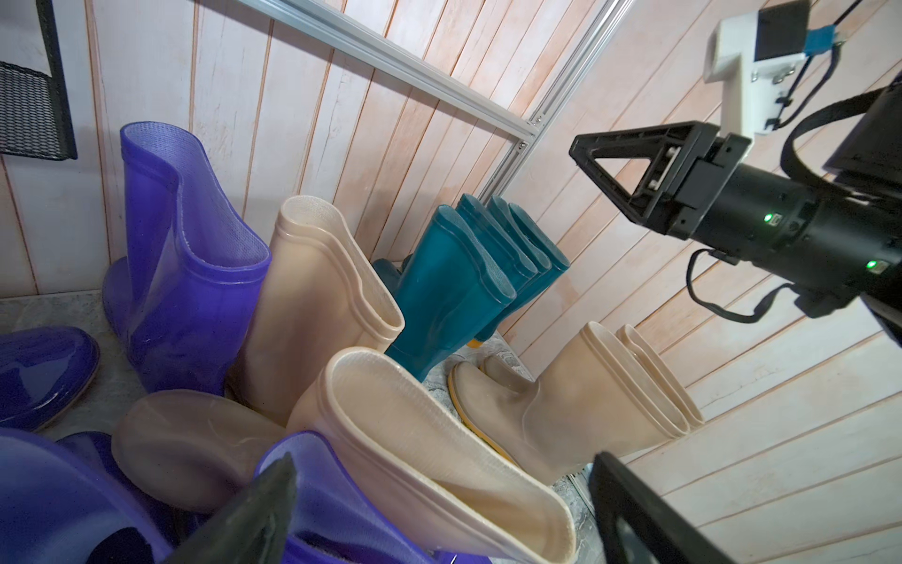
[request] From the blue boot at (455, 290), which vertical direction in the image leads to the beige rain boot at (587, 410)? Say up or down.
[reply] Down.
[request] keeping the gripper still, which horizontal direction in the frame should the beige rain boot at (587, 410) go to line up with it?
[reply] Left.
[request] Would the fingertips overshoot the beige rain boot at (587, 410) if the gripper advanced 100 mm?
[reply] Nope.
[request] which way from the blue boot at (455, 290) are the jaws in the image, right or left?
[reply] Left.
